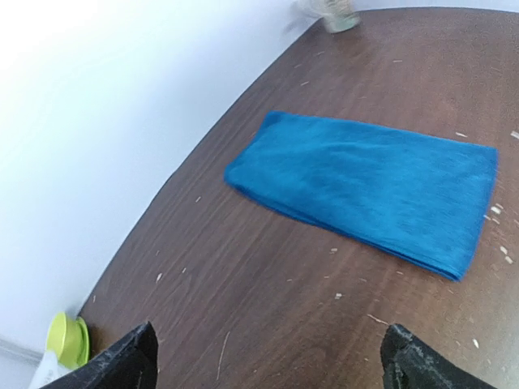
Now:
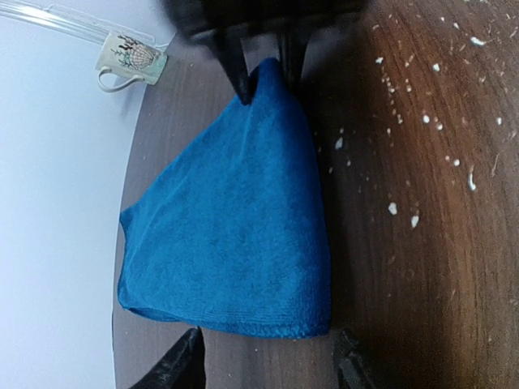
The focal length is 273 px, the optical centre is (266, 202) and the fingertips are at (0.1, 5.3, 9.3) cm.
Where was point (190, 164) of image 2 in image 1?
[398, 143]
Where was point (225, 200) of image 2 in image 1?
[424, 186]
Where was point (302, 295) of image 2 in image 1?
[465, 260]
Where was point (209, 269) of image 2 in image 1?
[393, 213]
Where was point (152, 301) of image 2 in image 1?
[295, 199]
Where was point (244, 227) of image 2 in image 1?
[435, 210]
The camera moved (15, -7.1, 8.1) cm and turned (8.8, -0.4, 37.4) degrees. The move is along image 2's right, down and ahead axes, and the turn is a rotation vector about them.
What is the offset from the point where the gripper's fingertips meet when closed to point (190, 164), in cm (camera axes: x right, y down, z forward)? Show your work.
In image 1: (398, 143)
Lens distortion: large, but it has little effect on this depth
Without the rotation = (398, 143) rotated by (-8.8, 0.4, -37.4) degrees = (347, 118)
Shift in x = 347 - 190 = 157 px
Pixels from centre = 347 - 266 = 81 px
Depth = (focal length · move right - pixels from centre · move ahead) / shift = (273 · 15 - 81 · 8.1) / 157 = (4095 - 656.1) / 157 = 3438.9 / 157 = 21.9 cm
Right of the camera ≈ -6.3 cm
Down from the camera ≈ -3.2 cm
Offset = (right, down, depth) - fingertips = (-6.3, -3.2, 21.9) - (0.1, 5.3, 9.3) = (-6.4, -8.5, 12.6) cm
Is that point where the fingertips would close? no
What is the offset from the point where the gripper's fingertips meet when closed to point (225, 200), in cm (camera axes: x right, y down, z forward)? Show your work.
In image 1: (424, 186)
Lens distortion: too large to triangulate
Depth by eye ≈ 16.3 cm
Right of the camera = (x - centre x) · depth / focal length = (225 - 266) · 16.3 / 273 = -2.4 cm
Down from the camera = (y - centre y) · depth / focal length = (200 - 202) · 16.3 / 273 = -0.1 cm
Offset = (right, down, depth) - fingertips = (-2.4, -0.1, 16.3) - (0.1, 5.3, 9.3) = (-2.5, -5.4, 7.0) cm
Is that point where the fingertips would close? no
